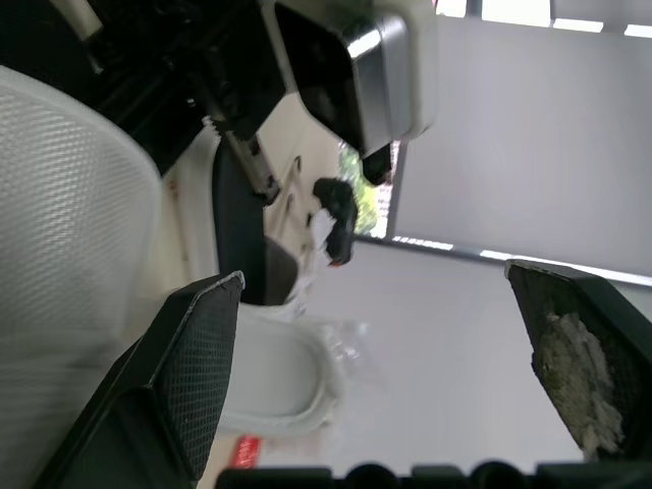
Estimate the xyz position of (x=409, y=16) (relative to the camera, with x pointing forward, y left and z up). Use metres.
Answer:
(0.106, -0.022, 0.062)

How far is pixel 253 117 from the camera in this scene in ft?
0.51

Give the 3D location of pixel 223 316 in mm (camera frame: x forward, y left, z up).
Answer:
(91, 24, -16)

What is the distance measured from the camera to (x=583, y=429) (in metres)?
0.07

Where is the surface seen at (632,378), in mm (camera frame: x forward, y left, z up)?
(61, -47, -20)

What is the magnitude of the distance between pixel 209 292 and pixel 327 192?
1.773 feet

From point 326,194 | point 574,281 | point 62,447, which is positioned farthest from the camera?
point 326,194

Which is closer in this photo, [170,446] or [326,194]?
[170,446]

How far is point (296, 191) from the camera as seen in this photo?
0.57m

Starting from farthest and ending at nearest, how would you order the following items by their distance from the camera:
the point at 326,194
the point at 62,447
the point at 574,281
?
the point at 326,194 > the point at 574,281 > the point at 62,447

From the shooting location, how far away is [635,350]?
0.06m

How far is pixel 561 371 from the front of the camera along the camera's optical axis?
76 millimetres

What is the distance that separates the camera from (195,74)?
134 millimetres

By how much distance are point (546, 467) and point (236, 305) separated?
7.3 centimetres

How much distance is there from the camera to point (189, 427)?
0.07m

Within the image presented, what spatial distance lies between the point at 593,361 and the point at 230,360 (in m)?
0.07

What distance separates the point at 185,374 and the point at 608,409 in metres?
0.07

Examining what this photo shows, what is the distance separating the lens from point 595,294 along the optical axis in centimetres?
7.1

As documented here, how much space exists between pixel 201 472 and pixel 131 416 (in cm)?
2.3

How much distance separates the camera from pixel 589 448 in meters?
0.07

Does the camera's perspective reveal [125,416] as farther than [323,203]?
No

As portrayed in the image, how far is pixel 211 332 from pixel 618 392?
0.07 m

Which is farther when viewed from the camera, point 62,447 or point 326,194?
point 326,194
